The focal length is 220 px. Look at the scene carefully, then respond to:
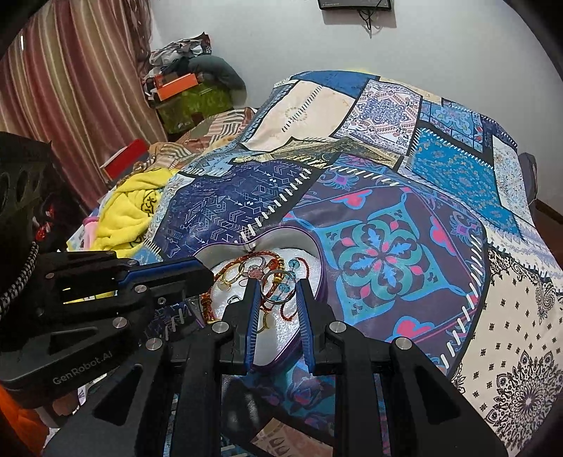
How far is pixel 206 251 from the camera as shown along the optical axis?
0.527 ft

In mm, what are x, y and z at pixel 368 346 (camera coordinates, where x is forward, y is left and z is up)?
(69, -36, -43)

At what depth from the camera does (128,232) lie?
370 mm

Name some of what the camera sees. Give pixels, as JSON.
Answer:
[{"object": "silver ring", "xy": [276, 288]}, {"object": "striped curtain", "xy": [70, 88]}]

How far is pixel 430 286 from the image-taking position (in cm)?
13.0

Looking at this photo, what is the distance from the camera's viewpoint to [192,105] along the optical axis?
48.11 inches

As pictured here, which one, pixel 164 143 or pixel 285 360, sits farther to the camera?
pixel 164 143

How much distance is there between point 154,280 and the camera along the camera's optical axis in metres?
0.105

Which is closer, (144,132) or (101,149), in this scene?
(101,149)

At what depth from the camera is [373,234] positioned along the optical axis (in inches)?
6.57

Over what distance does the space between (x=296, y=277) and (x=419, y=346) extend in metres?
0.109

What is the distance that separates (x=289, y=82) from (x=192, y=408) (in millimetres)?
673

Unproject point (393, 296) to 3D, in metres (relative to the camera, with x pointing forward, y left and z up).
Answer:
(0.138, -0.088, -0.047)

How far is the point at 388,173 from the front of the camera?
0.220 meters

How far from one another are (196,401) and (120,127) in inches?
74.50

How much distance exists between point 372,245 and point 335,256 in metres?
0.032

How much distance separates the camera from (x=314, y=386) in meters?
0.116

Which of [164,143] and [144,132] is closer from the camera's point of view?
[164,143]
